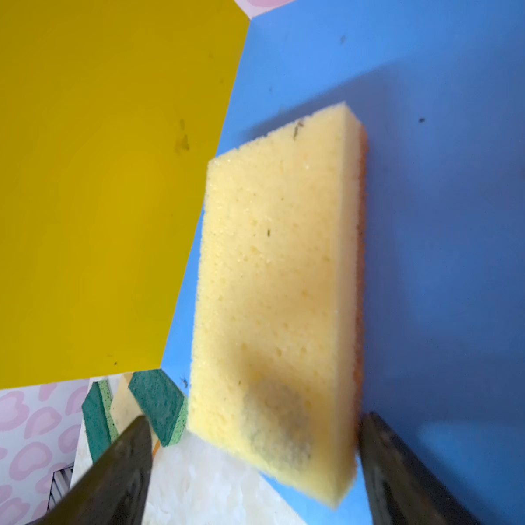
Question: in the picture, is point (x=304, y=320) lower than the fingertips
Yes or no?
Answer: no

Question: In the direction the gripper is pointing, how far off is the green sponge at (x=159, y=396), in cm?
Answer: 21.5 cm

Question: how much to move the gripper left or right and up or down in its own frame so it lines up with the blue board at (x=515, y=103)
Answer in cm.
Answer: 7.5 cm right / 8.8 cm up

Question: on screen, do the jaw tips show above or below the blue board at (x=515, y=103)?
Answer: below

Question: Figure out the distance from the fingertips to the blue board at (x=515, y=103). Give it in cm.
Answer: 12.0 cm

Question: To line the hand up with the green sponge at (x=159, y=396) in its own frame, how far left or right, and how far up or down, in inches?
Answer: 4.9 in left / 9.3 in down

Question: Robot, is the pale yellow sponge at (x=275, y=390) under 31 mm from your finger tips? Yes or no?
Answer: yes

